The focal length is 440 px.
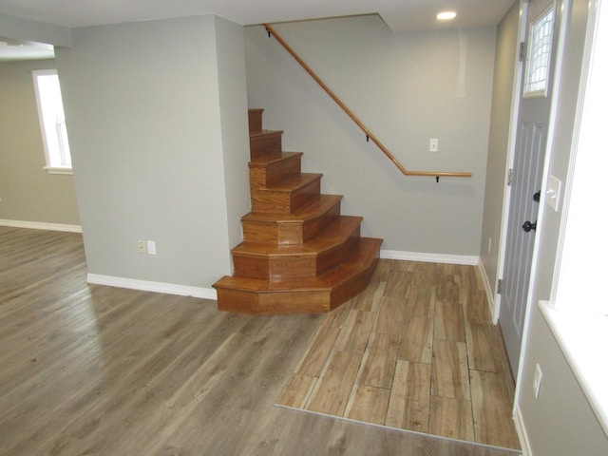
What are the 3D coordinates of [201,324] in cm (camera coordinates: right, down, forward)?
(-71, 67, 301)

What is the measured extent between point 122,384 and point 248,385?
0.69 metres

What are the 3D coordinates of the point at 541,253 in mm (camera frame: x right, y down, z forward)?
(964, 102, 1771)

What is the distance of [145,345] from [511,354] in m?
2.17

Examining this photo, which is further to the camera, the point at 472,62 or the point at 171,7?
the point at 472,62

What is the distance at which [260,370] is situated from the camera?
2.48m

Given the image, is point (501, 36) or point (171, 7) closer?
point (171, 7)

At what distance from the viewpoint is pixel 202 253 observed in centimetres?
338

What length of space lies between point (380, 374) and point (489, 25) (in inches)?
112

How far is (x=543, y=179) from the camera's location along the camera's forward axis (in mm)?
1762

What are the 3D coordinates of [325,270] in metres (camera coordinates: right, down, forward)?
(0.17, 0.33, 3.38)

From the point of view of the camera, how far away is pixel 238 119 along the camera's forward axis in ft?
10.8

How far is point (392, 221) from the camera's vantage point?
13.5 ft

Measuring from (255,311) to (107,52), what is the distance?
217 cm

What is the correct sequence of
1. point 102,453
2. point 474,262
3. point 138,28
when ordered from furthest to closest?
1. point 474,262
2. point 138,28
3. point 102,453

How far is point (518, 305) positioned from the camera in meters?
2.28

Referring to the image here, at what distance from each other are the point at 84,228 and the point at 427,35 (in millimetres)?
3310

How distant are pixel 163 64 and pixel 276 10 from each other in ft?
2.91

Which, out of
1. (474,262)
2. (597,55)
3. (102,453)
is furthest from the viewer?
(474,262)

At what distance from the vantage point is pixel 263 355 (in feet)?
8.59

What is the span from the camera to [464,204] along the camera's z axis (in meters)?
3.90

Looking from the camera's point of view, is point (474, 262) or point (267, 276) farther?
point (474, 262)

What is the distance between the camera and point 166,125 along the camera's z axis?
3182 mm
